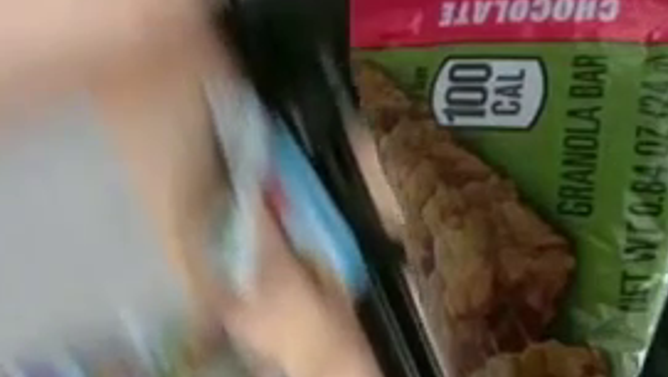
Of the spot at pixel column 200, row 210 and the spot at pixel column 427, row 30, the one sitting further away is the spot at pixel column 200, row 210.
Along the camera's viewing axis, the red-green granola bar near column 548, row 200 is 0.081 m out.
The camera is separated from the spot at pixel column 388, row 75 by 0.089 m.
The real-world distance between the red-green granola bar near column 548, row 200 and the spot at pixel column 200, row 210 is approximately 0.397 m.
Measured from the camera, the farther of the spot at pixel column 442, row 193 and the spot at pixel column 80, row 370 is the spot at pixel column 80, row 370.
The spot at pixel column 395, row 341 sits 0.629 m from the camera.
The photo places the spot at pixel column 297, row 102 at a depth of 0.599 m.
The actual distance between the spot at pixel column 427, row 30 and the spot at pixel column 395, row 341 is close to 0.560 m.
